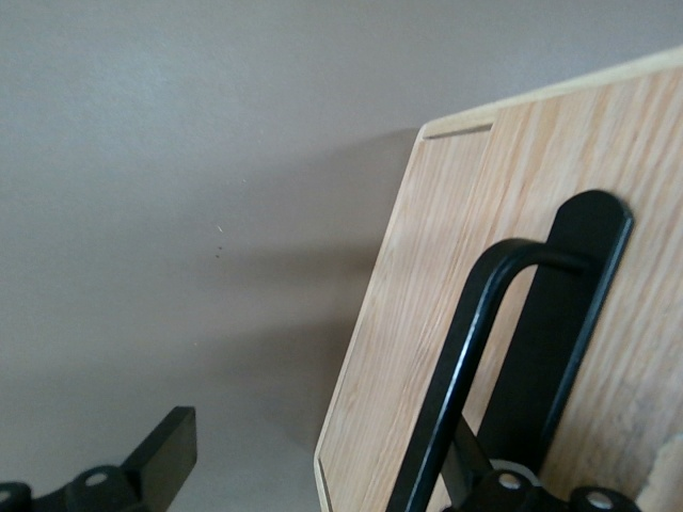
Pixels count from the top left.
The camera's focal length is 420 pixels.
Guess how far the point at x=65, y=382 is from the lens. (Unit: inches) 13.6 inches
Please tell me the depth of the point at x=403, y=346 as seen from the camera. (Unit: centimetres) 27.7 centimetres
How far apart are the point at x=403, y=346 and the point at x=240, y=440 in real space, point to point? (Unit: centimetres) 21.3 centimetres
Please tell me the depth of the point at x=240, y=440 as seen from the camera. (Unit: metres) 0.392 metres
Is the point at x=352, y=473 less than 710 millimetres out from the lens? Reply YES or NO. YES
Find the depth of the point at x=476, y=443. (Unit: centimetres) 12.0 centimetres
